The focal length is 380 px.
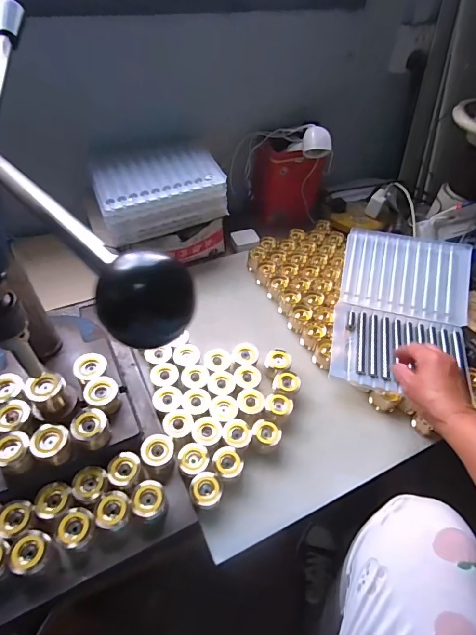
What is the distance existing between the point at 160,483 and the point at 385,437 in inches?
13.53

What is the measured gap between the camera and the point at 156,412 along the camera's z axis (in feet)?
1.832

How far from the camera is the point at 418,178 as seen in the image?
3.132 ft

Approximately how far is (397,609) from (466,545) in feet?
0.337

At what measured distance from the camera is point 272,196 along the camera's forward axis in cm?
84.5

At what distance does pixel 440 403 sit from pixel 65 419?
45.0 cm

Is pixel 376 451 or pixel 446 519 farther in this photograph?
pixel 376 451

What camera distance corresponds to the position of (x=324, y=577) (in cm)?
71.6

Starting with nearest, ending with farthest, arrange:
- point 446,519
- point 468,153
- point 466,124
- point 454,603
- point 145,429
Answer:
point 454,603
point 446,519
point 145,429
point 466,124
point 468,153

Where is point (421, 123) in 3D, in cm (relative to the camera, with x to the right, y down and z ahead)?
(42.5, -44.9, 88.7)

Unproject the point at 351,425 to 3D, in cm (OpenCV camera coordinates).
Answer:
(18.0, 17.1, 60.1)

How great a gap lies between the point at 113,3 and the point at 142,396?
610mm

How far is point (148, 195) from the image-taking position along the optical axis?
25.74 inches

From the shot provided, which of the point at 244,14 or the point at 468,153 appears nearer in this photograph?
the point at 244,14

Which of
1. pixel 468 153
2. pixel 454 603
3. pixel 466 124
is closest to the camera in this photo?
pixel 454 603

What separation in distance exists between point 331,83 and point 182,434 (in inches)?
29.36

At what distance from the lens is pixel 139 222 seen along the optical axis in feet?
2.206

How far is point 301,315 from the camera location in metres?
0.689

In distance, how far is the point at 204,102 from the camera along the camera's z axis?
2.488 feet

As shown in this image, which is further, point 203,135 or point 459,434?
point 203,135

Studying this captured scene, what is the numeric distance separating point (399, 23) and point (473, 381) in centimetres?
69.0

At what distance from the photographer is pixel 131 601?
2.273 feet

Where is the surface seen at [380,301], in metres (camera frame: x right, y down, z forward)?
(0.258, -0.028, 0.692)
